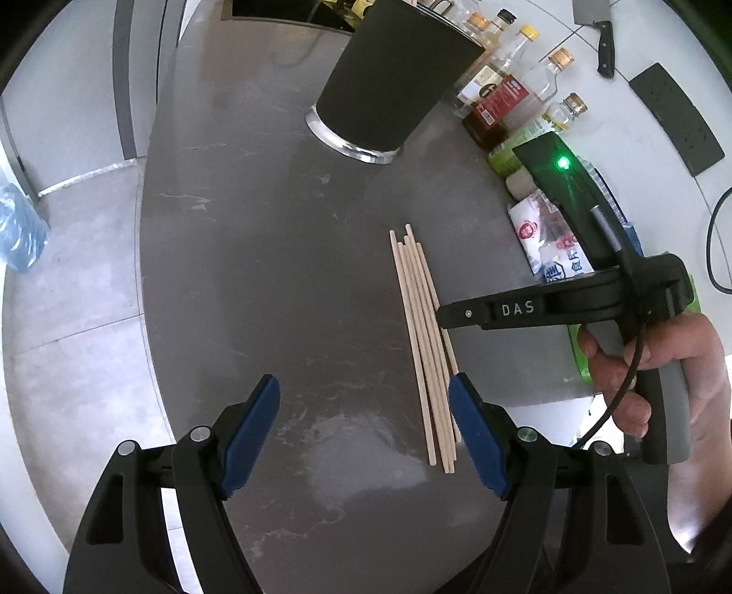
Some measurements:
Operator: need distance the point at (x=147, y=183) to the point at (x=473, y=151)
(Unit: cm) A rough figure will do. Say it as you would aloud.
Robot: Forty-five centimetres.
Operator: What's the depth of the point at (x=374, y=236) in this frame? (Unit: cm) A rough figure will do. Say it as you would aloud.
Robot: Twenty-three centimetres.
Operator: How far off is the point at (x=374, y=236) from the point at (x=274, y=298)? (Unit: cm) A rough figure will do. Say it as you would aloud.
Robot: Ten centimetres.
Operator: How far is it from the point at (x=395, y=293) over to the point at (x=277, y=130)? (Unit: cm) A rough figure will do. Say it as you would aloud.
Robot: Nineteen centimetres.
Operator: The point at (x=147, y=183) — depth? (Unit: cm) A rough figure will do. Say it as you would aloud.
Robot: Fifteen centimetres.
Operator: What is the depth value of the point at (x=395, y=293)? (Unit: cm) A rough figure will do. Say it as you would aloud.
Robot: Twenty-two centimetres.
